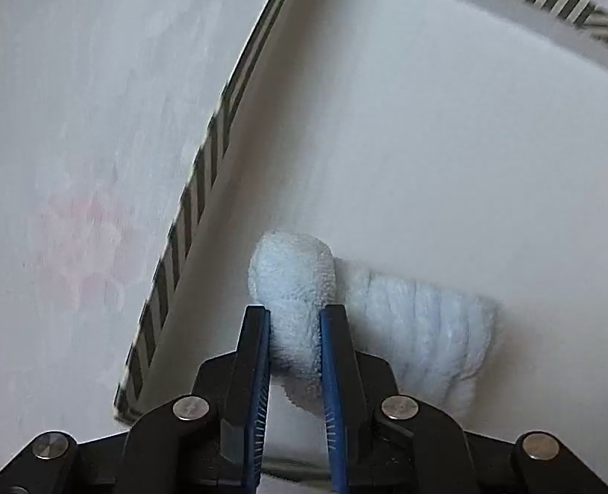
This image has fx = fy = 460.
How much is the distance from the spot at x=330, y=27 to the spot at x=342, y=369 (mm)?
155 mm
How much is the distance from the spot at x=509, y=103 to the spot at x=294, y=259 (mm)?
137 mm
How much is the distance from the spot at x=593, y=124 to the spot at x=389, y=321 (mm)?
168 mm
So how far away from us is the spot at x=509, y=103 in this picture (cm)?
19.2 cm
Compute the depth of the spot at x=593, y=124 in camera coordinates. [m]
0.198 m
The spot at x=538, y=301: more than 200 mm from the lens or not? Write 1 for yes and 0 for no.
0
